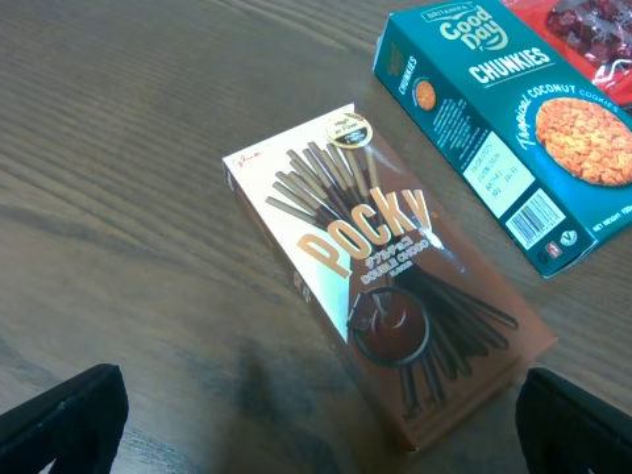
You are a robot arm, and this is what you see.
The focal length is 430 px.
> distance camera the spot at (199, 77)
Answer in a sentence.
From where the picture was taken, the spot at (199, 77) is about 25.8 cm away.
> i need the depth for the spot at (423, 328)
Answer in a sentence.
Looking through the camera, the spot at (423, 328) is about 16.7 cm away.
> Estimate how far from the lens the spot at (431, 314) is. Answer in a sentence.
The distance between the camera and the spot at (431, 314) comes out to 17.1 cm.
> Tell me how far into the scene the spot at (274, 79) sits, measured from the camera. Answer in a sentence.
Relative to the camera, the spot at (274, 79) sits at a depth of 26.3 cm.
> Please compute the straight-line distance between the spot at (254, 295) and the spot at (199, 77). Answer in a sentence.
The actual distance between the spot at (254, 295) and the spot at (199, 77) is close to 14.5 cm.
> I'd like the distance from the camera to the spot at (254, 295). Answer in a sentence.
From where the picture was taken, the spot at (254, 295) is about 19.3 cm away.
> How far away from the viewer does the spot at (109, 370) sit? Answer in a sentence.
The picture puts the spot at (109, 370) at a depth of 9.1 cm.
